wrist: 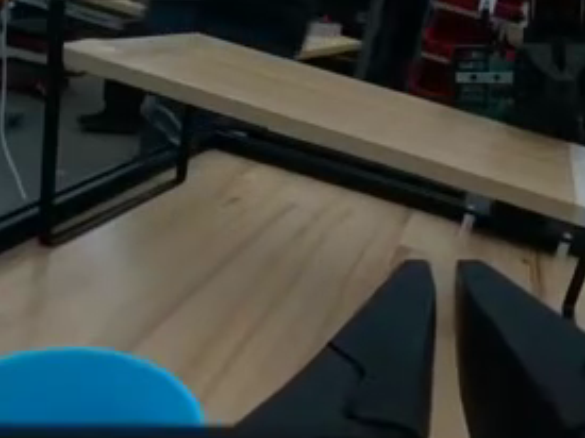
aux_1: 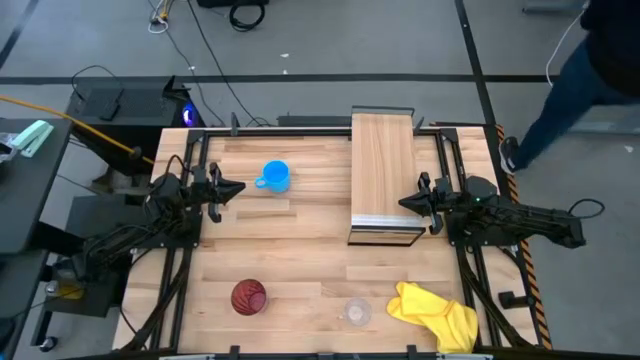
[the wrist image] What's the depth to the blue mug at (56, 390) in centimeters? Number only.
26.5
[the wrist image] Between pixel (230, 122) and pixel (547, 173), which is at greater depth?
pixel (230, 122)
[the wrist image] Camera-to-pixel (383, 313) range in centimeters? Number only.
8.4
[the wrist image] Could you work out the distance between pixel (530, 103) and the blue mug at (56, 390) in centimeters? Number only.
42.3
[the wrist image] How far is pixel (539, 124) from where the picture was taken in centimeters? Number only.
54.2
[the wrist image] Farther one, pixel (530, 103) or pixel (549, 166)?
pixel (530, 103)
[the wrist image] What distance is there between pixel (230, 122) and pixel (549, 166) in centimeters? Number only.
45.1
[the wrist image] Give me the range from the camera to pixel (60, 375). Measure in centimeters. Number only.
26.4
